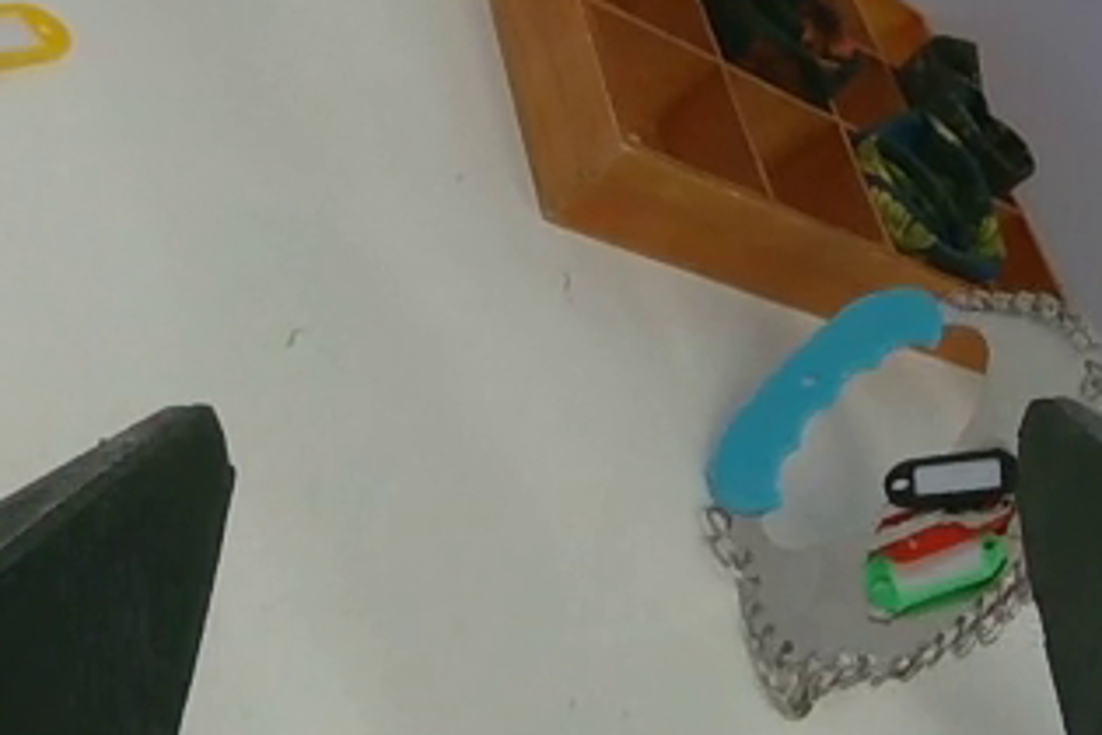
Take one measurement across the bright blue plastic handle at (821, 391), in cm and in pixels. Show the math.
Real size ≈ 11.2 cm
Edges: (715, 502), (920, 291)
Size in pixels = √((920 − 715)² + (502 − 291)²) = 294 px
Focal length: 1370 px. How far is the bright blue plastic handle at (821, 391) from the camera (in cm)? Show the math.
Distance from the camera = focal length × real size / size in pixels = 1370 × 11.2 / 294 = 52.2 cm
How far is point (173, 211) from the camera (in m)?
0.408
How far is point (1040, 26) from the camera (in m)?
0.839
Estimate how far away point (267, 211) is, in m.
0.434
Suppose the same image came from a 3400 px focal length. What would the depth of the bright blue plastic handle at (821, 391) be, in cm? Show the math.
Distance from the camera = focal length × real size / size in pixels = 3400 × 11.2 / 294 = 129.5 cm
